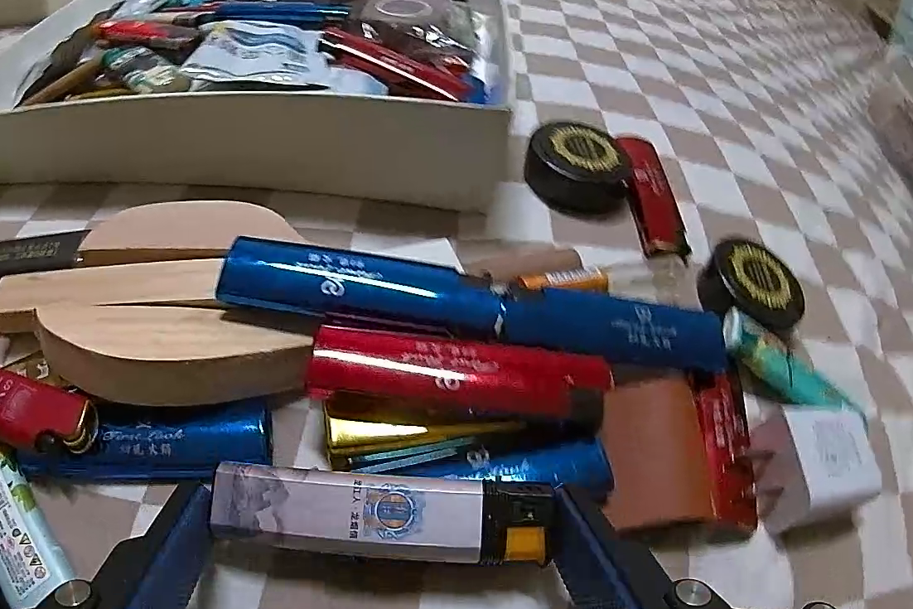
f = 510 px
**Question:** If this photo were mirrored by mistake, on which side of the red lighter at pixel (30, 414) would the printed lighter at pixel (274, 276) appear, right or left?
**Answer:** left

**Question:** Say the printed lighter at pixel (274, 276) is blown leftward. Does it drift toward the middle or the edge of the image?
**Answer:** the edge

**Question:** If you stood behind the camera looking the way it points, which hand would be on the side of the red lighter at pixel (30, 414): left or right?
**Answer:** left

